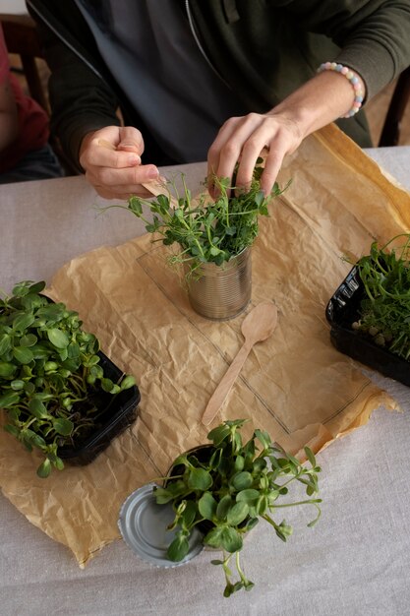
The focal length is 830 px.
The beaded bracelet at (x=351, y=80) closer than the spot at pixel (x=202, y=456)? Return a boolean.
False
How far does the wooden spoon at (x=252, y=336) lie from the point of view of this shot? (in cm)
Around 89.5cm.
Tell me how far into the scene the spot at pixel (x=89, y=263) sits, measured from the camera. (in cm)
Around 96.4cm.
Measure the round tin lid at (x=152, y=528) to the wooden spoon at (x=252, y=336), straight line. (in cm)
Around 25.5cm.
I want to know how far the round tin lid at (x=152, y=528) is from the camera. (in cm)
Around 72.5cm.
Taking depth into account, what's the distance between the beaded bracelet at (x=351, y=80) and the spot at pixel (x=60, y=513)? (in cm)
Around 57.1cm.
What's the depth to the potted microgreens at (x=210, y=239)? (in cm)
Around 79.5cm.
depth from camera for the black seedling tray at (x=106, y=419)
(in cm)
Around 80.4cm.
